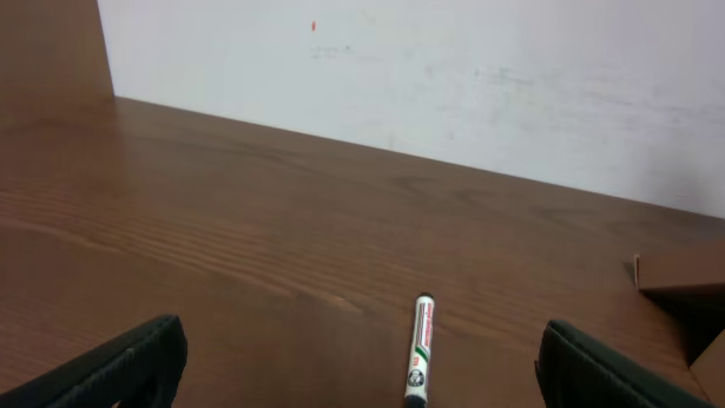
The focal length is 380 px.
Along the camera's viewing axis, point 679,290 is 36.3 centimeters out.
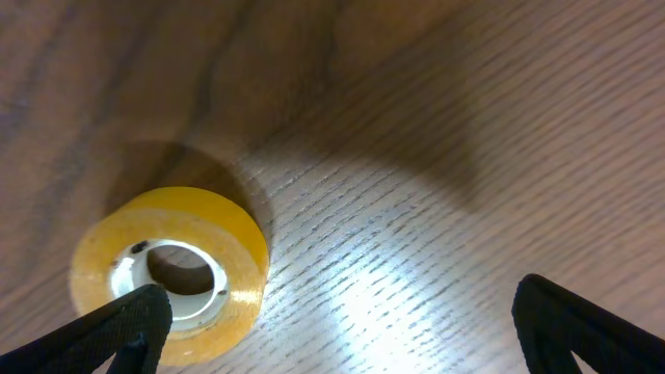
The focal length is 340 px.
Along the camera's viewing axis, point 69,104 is 9.9 centimeters out.
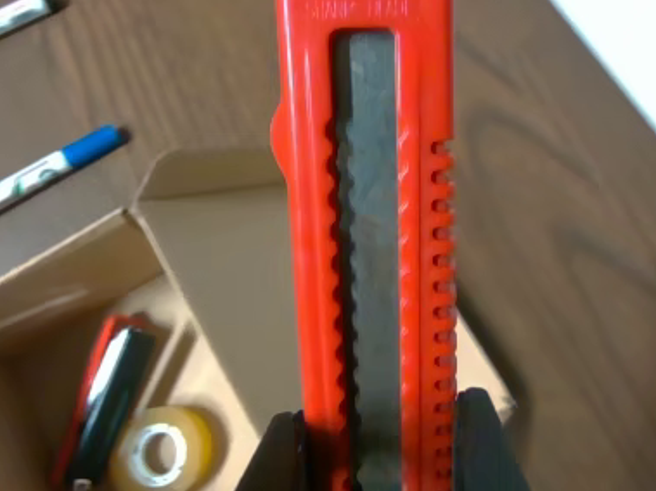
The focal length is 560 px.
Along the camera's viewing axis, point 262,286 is 31.5 centimeters out.
